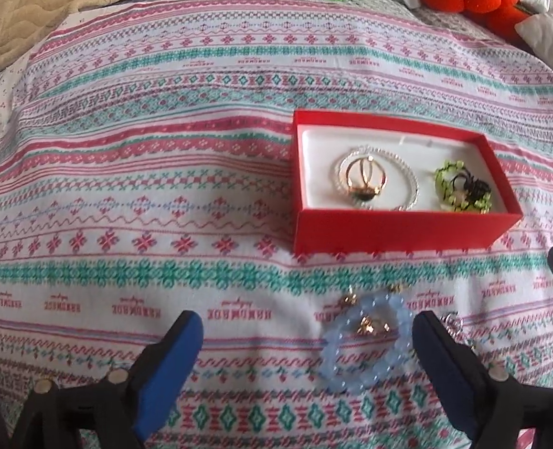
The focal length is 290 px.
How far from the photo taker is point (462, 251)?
0.22m

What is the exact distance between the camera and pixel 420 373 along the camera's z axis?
0.16 m

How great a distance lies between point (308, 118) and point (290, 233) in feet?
0.30

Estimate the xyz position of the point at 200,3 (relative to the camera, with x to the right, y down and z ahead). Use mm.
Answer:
(-130, -352, 360)

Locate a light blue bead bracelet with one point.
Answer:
(368, 342)

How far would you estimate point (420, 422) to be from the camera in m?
0.14

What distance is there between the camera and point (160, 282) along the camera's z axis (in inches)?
7.05

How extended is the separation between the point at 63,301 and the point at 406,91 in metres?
0.42

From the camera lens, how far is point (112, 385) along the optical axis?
0.216 ft

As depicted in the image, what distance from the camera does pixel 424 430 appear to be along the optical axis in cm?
13.8

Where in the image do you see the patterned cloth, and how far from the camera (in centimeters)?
[151, 174], 23.0 centimeters

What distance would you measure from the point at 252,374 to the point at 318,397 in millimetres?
43

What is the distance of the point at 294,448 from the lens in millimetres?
135

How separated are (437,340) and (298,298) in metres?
0.12

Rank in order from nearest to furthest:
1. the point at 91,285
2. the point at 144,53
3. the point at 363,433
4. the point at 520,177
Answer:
the point at 363,433 < the point at 91,285 < the point at 520,177 < the point at 144,53

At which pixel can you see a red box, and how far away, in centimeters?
[394,234], 19.3 centimeters

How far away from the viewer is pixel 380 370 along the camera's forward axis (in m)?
0.17

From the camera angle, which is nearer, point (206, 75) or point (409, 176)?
point (409, 176)

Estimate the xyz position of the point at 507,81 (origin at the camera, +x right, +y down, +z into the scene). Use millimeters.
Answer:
(398, -263, 353)
